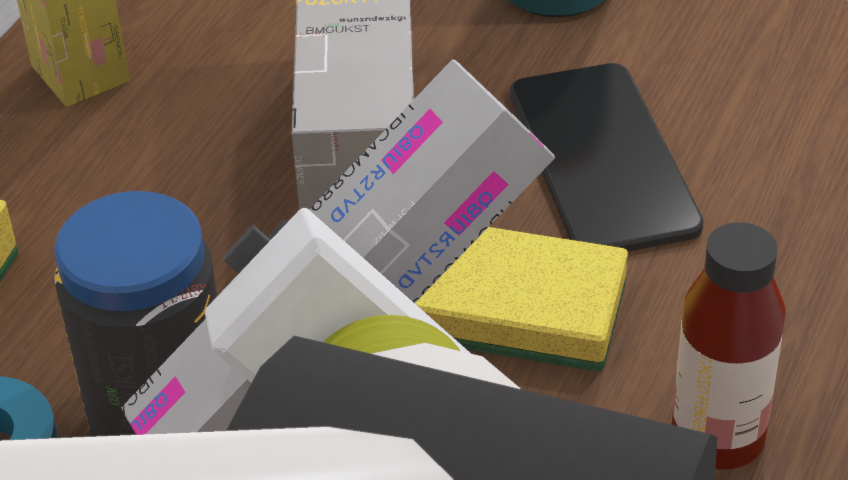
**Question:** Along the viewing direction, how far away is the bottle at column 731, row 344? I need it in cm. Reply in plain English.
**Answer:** Roughly 80.3 cm.

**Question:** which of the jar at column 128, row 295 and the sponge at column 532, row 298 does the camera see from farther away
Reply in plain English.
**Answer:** The sponge is the farther one.

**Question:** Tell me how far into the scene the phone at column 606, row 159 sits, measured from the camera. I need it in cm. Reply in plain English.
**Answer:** The phone at column 606, row 159 sits about 100.8 cm away.

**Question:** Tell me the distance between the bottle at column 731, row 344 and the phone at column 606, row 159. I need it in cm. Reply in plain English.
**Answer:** My estimate is 22.6 cm.

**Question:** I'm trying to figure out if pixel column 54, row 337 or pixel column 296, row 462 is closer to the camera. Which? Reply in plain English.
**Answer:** pixel column 296, row 462

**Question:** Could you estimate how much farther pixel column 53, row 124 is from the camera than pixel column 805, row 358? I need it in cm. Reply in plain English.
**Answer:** The gap is 14.4 cm.

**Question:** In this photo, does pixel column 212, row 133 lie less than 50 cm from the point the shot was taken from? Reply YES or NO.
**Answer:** NO.

